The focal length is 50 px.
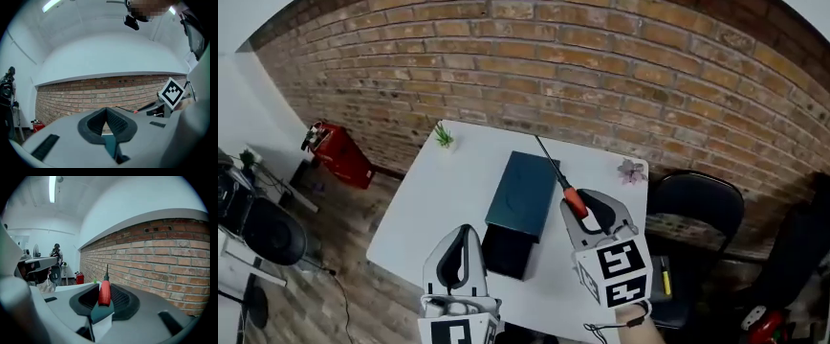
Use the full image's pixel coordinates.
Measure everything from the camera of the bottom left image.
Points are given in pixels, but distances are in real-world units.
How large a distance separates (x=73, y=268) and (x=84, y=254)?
1.111 meters

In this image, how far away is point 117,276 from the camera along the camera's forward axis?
1.650 feet

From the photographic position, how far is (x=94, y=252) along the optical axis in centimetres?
94.7

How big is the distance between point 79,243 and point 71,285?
1.598m

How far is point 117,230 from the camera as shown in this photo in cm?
52.8

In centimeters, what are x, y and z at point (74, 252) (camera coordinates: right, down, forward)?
(-135.5, -31.0, 196.4)

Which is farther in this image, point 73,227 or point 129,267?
point 73,227

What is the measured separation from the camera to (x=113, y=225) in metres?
0.399

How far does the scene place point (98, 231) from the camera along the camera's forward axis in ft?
2.001

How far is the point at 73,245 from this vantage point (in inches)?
75.45

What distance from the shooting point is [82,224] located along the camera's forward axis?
1.937m

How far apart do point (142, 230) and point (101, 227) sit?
44.5 centimetres

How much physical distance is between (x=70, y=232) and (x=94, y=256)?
198.2 cm

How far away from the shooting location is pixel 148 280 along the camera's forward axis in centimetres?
27.9

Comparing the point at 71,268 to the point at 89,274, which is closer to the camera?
the point at 89,274

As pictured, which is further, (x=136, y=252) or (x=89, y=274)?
(x=89, y=274)

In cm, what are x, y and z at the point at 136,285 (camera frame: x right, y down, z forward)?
(25.8, 21.7, 33.9)

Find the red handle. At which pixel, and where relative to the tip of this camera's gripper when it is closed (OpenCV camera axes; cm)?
[105, 293], offset (0.7, 1.9, -1.3)
